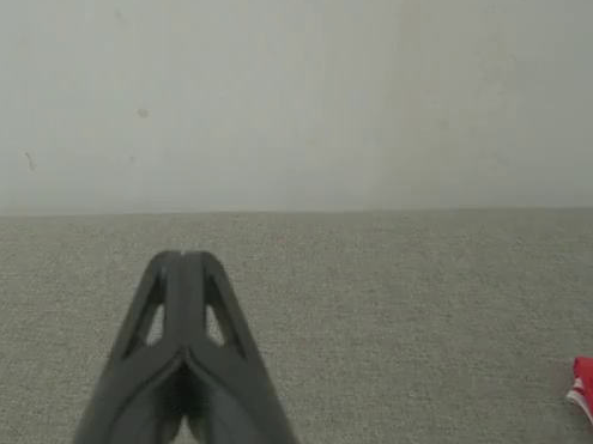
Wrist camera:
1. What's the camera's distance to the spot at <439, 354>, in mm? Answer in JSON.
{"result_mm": 314}
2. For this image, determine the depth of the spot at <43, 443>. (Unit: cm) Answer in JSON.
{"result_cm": 25}
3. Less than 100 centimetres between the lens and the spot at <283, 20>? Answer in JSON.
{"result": true}
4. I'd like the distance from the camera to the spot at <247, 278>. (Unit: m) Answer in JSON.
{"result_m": 0.37}
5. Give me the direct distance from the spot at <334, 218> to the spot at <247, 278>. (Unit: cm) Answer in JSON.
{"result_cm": 11}
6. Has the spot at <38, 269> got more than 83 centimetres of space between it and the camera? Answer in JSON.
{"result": false}
